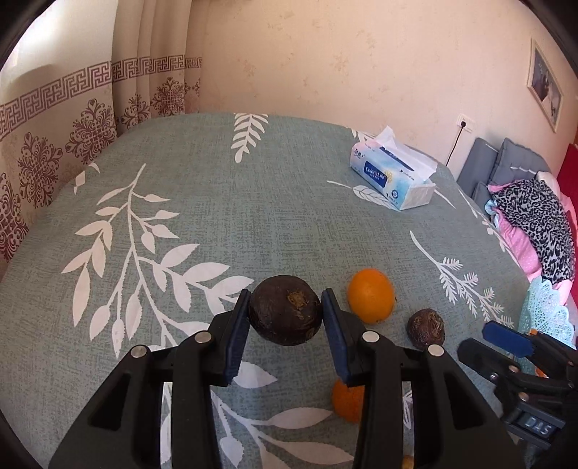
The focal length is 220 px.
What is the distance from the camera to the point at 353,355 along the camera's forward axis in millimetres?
70

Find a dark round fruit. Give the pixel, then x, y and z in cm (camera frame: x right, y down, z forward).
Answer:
(285, 309), at (0.0, 3.4, 10.2)

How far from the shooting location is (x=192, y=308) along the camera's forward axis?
150 mm

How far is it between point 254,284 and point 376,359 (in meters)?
0.12

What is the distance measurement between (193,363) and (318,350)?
4.22 inches

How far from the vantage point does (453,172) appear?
3.938 feet

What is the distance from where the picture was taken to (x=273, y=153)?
1.070 ft

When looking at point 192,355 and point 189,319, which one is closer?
point 192,355

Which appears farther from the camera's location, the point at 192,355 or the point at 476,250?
the point at 476,250

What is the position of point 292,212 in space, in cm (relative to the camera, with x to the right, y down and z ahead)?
(0.7, -2.8, 24.0)

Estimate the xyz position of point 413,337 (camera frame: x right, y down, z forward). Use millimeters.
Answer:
(106, 82, 150)

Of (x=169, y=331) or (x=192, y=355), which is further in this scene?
(x=169, y=331)

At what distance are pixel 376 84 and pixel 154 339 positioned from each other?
3.977ft

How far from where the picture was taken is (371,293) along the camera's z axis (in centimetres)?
15.3

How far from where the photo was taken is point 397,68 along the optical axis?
2.499 ft

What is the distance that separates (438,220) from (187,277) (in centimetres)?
34.7

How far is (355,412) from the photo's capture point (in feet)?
0.31

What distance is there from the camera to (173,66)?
43.4 cm
